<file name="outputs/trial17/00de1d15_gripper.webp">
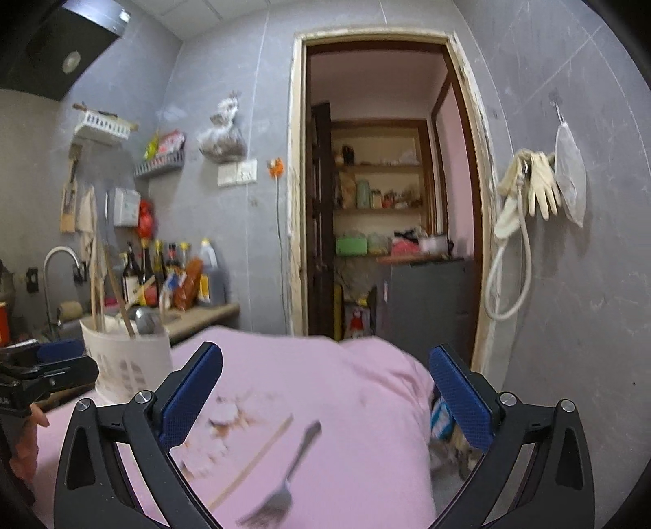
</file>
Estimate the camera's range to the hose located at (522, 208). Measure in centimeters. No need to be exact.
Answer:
Approx. 55cm
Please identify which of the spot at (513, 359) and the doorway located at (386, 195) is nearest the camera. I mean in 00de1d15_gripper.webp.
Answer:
The spot at (513, 359)
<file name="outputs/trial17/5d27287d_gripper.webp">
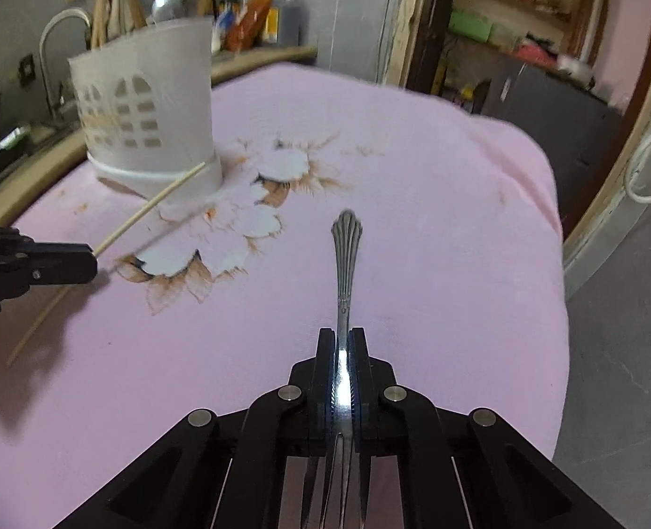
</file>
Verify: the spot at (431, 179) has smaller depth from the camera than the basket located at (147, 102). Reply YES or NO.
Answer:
NO
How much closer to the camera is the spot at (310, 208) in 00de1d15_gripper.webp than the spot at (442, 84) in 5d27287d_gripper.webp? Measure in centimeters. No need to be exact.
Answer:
41cm
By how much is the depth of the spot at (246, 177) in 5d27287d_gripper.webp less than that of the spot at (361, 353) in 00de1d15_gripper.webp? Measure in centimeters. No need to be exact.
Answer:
23cm
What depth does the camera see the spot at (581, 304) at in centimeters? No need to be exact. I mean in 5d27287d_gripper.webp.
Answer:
Approx. 66cm
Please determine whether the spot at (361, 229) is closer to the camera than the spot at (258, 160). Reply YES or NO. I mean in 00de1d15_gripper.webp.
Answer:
NO
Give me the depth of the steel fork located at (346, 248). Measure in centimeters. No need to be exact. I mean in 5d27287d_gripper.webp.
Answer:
Approx. 18cm
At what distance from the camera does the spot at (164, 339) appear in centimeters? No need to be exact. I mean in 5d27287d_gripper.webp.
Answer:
Approx. 13cm
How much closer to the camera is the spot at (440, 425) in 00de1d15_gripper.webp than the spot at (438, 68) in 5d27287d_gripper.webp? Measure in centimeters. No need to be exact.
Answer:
34cm
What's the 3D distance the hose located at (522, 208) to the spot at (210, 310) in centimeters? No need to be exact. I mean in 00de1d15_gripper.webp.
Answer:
Approx. 107cm
